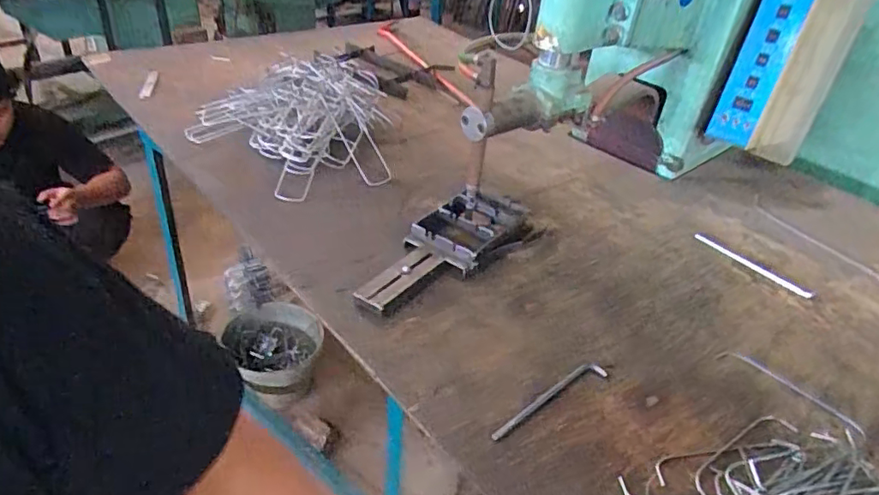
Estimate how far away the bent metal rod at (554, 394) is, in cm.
80.6
